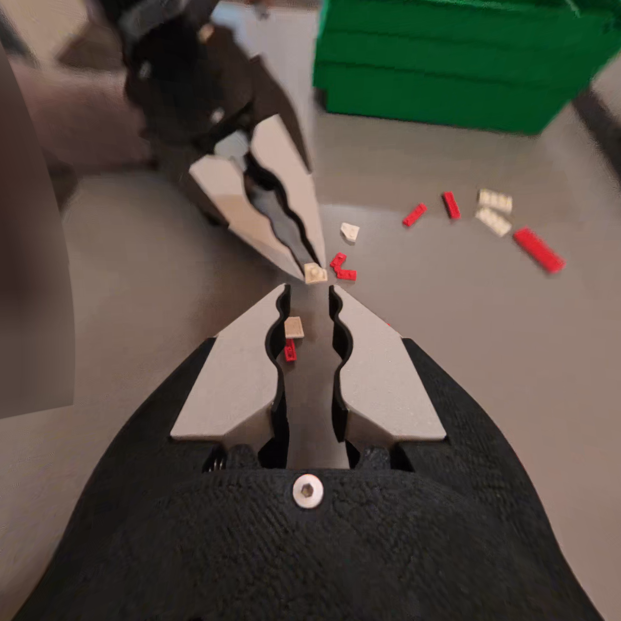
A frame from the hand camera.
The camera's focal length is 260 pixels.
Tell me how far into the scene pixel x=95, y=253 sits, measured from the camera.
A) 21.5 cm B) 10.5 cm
A)
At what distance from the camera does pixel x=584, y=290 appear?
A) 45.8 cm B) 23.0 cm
B)
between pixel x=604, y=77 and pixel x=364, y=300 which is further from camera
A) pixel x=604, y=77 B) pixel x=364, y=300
A)
